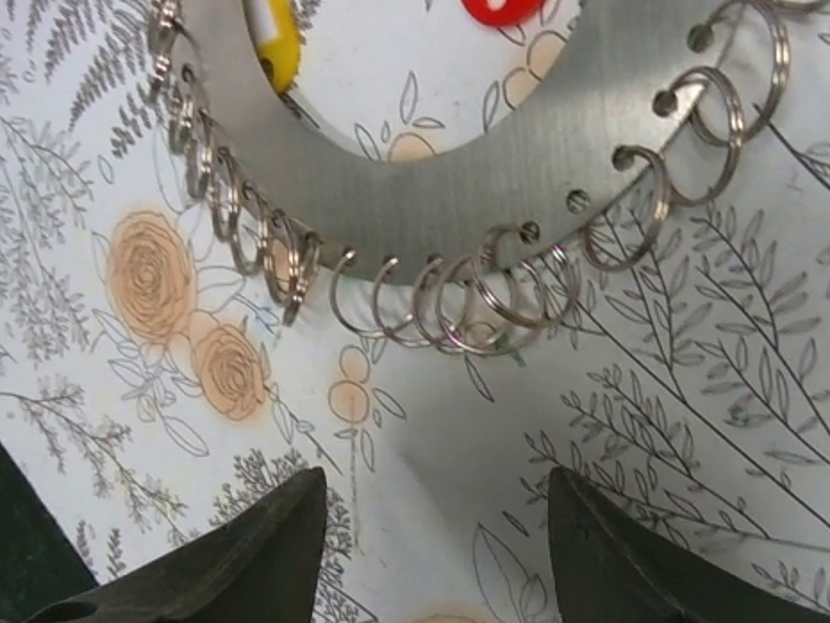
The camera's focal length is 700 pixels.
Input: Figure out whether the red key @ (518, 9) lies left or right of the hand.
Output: Pretty sure it's right.
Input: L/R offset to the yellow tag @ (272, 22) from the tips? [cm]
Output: My estimate is 4.0 cm left.
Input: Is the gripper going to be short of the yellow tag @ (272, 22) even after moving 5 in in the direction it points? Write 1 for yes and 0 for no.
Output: 0
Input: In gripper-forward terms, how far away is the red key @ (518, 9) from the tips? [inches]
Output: 2.5 in more.
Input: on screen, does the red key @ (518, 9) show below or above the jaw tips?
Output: The red key @ (518, 9) appears above the jaw tips in the 2D image.
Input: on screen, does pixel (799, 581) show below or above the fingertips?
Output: In the photo, pixel (799, 581) is below the fingertips.
